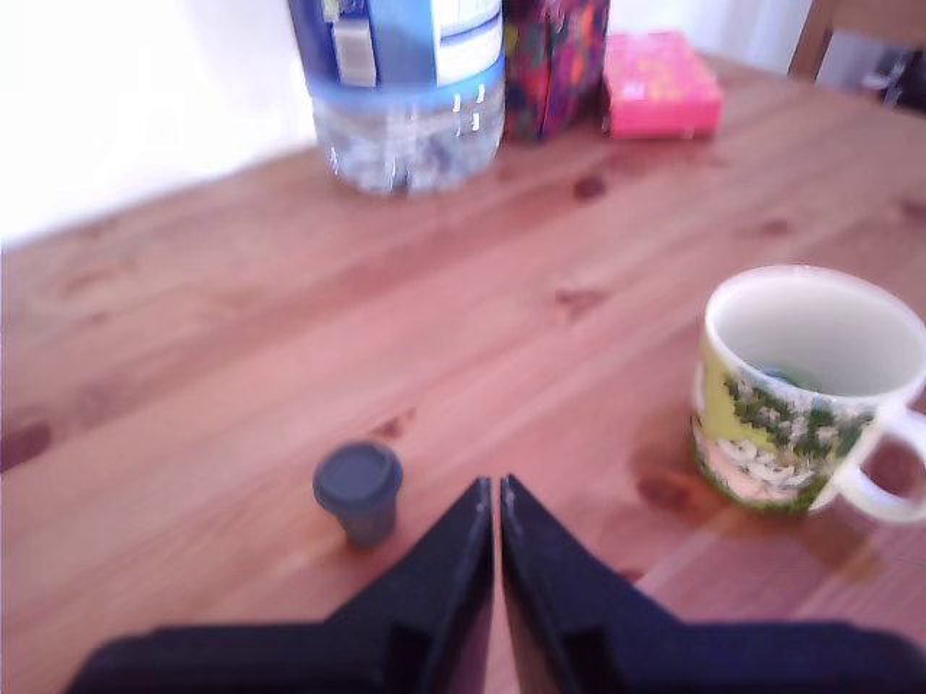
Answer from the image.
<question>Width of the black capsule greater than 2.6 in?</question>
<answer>no</answer>
